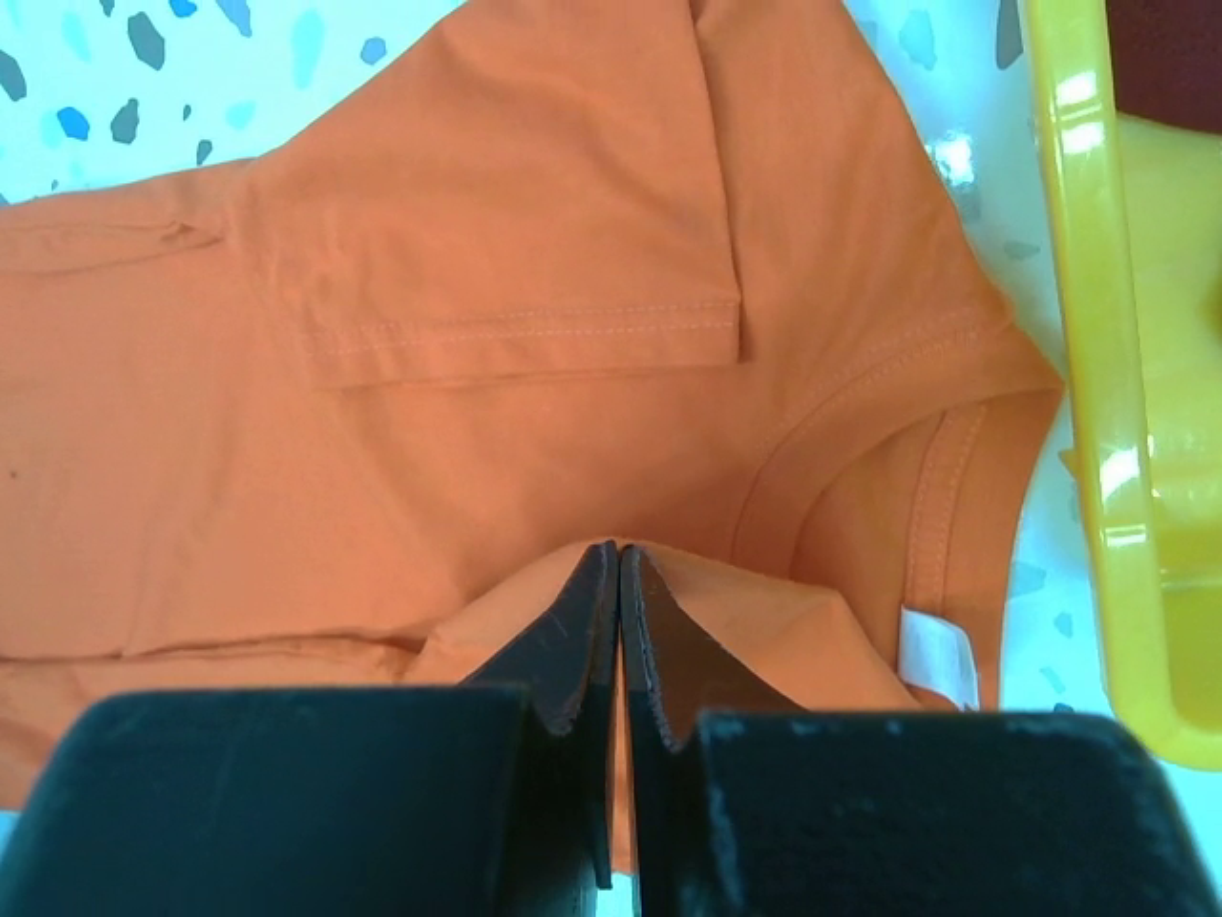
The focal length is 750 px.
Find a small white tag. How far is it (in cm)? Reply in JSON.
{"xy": [936, 648], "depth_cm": 23.1}
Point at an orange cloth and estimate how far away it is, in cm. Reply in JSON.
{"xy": [621, 268], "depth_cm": 23.1}
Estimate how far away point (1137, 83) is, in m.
0.173
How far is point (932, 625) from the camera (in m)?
0.230
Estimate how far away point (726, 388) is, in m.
0.235
